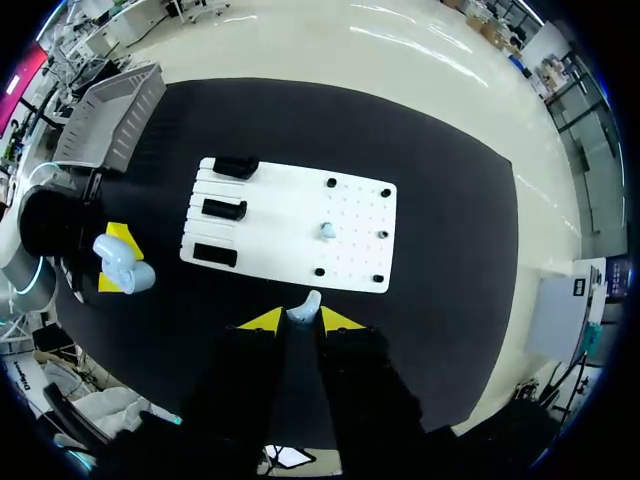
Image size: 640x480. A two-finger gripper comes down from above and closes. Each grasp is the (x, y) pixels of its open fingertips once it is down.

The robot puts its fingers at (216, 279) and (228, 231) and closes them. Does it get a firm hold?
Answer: Yes

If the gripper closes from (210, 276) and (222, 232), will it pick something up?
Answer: Yes

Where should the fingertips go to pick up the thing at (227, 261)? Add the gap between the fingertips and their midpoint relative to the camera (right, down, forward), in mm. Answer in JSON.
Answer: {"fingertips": [[218, 270], [223, 239]], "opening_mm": 42, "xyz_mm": [-116, 29, 263]}

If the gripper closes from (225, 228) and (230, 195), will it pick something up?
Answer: Yes

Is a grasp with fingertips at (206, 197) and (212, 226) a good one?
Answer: Yes

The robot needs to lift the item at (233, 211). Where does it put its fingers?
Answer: [[224, 227], [231, 196]]

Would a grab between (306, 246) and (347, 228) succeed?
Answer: Yes

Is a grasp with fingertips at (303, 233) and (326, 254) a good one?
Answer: No

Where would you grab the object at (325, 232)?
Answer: [[316, 222], [336, 245]]

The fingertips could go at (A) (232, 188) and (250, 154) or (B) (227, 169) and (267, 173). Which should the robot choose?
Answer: A

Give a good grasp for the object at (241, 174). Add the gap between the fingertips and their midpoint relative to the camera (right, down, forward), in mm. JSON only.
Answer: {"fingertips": [[233, 186], [242, 155]], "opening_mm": 48, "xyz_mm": [-97, -88, 273]}

